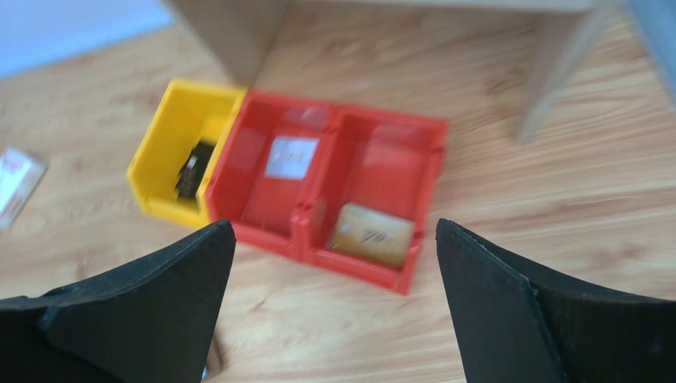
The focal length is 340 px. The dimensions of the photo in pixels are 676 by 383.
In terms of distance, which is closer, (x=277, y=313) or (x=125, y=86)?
(x=277, y=313)

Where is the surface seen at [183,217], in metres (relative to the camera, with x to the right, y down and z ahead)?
(-0.191, 0.035, 0.432)

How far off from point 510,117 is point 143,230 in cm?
51.5

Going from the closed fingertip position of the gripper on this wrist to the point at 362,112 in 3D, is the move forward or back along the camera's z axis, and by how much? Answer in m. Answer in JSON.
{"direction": "forward", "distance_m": 0.222}

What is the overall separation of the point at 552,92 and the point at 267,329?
15.11 inches

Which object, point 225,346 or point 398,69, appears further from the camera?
point 398,69

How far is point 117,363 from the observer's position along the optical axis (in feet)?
0.235

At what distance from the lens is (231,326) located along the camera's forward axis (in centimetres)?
41.3

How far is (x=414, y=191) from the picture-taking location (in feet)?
1.349

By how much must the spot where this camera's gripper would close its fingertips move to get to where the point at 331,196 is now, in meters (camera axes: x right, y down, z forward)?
(0.002, -0.010, 0.246)

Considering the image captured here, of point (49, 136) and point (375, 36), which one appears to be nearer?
point (375, 36)

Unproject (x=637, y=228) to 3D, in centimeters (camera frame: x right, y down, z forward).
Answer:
(31.0, 4.0, 34.7)

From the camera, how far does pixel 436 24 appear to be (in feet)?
1.582

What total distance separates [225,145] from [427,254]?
0.871 feet

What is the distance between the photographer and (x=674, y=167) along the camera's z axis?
35.7cm

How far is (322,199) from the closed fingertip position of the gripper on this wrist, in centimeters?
22.4

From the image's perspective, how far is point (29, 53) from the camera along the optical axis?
2.178ft

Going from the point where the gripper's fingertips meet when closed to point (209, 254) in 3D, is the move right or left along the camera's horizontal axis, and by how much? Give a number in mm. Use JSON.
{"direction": "left", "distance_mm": 39}

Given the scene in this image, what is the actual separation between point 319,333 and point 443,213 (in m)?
0.198

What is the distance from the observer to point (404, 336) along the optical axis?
0.366 metres

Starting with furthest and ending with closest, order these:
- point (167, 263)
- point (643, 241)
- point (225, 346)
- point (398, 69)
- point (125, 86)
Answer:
point (125, 86)
point (398, 69)
point (225, 346)
point (643, 241)
point (167, 263)

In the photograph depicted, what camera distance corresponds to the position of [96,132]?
576 millimetres

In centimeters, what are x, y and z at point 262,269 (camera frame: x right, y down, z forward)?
(-9.0, 10.0, 42.7)

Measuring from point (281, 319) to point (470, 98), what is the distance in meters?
0.360

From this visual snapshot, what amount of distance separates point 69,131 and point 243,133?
39.4 centimetres

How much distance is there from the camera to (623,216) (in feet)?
1.157

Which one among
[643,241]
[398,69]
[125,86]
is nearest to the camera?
[643,241]
